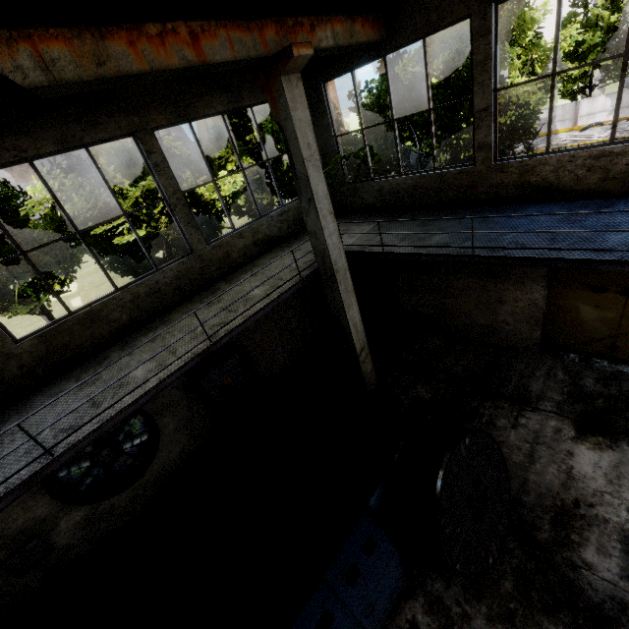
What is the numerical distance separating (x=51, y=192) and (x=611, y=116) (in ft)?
95.4

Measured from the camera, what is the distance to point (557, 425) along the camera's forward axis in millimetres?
6727

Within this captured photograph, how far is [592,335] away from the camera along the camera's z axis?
7.65 meters

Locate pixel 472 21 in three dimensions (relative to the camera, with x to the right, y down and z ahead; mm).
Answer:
(2888, -5371, 5758)

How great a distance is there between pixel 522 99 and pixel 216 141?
1545cm

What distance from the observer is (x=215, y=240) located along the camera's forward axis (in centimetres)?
800

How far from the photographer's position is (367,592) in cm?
438

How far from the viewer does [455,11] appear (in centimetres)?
583

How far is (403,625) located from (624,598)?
314cm

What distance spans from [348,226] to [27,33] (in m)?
7.09

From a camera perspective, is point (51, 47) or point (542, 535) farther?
point (542, 535)

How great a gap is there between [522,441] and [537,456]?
1.22 feet

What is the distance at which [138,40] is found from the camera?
3648 millimetres

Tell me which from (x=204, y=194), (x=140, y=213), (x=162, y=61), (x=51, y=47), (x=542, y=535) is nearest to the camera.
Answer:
(x=51, y=47)

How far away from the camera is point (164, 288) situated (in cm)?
723

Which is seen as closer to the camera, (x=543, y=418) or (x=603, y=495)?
(x=603, y=495)

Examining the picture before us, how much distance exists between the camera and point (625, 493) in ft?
17.8

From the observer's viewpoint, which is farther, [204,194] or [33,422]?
[204,194]

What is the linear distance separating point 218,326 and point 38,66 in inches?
160

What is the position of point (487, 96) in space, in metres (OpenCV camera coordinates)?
(3.42, -4.29, 6.20)

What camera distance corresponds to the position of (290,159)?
6.00 metres

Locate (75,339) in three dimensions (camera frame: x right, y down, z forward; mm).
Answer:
(-4696, 492, 6172)

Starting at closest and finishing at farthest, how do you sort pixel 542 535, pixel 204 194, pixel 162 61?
pixel 162 61, pixel 542 535, pixel 204 194
